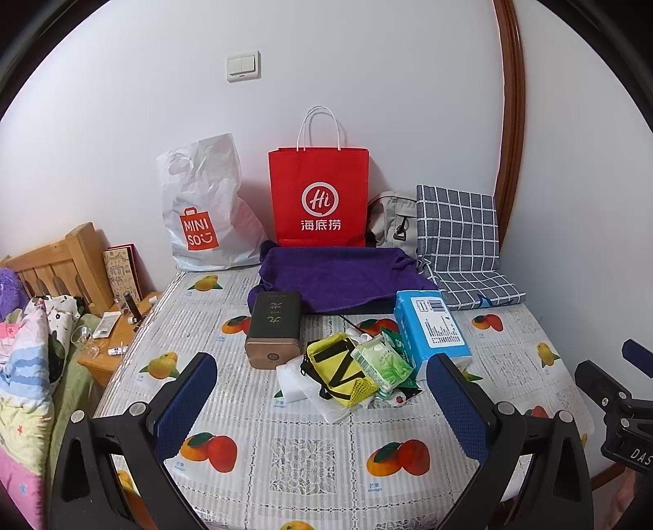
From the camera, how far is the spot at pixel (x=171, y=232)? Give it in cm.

53.0 cm

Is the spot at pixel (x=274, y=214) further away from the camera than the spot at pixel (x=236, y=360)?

Yes

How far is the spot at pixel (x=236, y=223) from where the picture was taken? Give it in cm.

51.6 cm

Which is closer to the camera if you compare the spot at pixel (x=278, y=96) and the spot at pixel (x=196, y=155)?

The spot at pixel (x=196, y=155)

